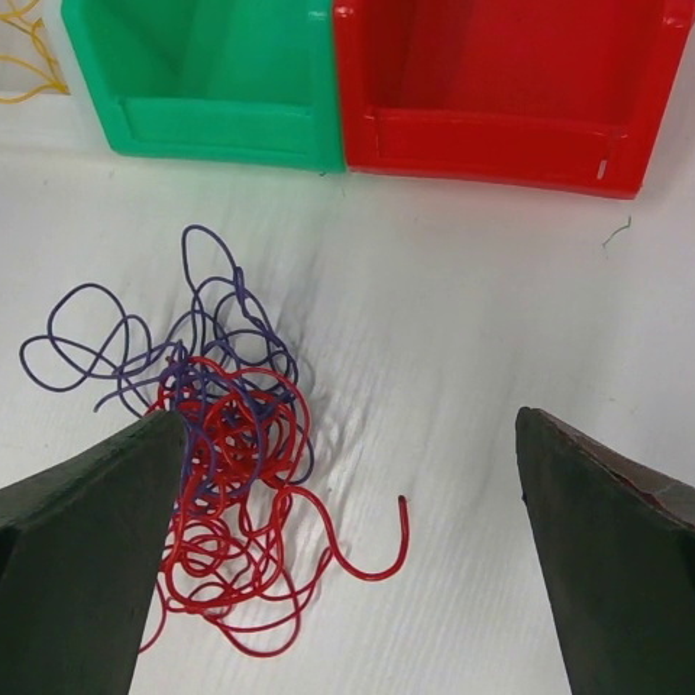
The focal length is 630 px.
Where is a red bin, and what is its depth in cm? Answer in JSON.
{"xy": [506, 90], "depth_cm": 28.5}
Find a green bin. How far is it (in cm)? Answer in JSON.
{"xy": [207, 71], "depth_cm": 32.7}
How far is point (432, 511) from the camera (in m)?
0.273
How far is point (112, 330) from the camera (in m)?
0.327
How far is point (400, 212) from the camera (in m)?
0.293
